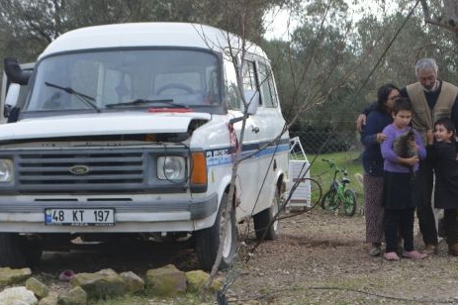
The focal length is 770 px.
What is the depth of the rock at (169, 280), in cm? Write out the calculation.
Opposite edges: (145, 280), (187, 280)
Actual span: about 30.6 cm
Span in the image = 187 - 145 = 42 px
Depth = focal length * actual span / span in the image = 770 * 30.6 / 42 = 561.0 cm
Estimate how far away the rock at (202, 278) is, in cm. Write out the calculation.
Opposite edges: (186, 280), (220, 281)
Actual span: about 25.6 cm
Span in the image = sqrt((220 - 186)^2 + (281 - 280)^2) = 34 px
Depth = focal length * actual span / span in the image = 770 * 25.6 / 34 = 579.8 cm
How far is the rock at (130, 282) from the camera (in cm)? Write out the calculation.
Opposite edges: (128, 271), (138, 292)
Actual span: about 17.4 cm
Span in the image = sqrt((138 - 128)^2 + (292 - 271)^2) = 23 px
Depth = focal length * actual span / span in the image = 770 * 17.4 / 23 = 582.5 cm
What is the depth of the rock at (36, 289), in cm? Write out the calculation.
Opposite edges: (27, 278), (46, 295)
Actual span: about 18.5 cm
Span in the image = sqrt((46 - 27)^2 + (295 - 278)^2) = 25 px
Depth = focal length * actual span / span in the image = 770 * 18.5 / 25 = 569.8 cm
